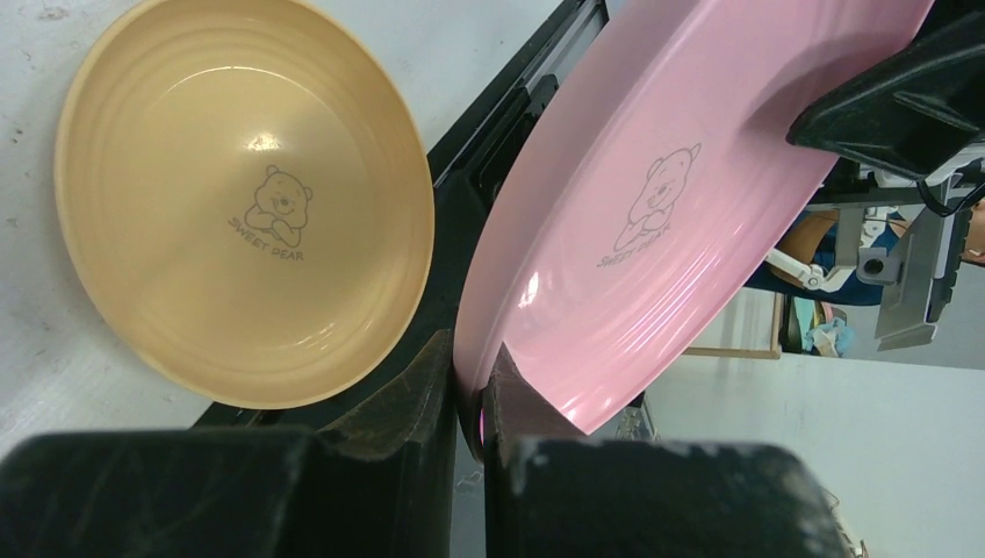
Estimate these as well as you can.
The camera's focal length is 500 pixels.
the tan plate near column 244, row 177 side relative to gripper (left/right): left
approach-axis distance from the jaw tips to the small bear drawing near column 278, row 212: 11.2 centimeters
fingertip-to-small bear drawing near column 278, row 212 lateral offset: 10.6 centimeters left
the pink plate near column 661, row 185 distance (gripper tips): 8.3 centimeters
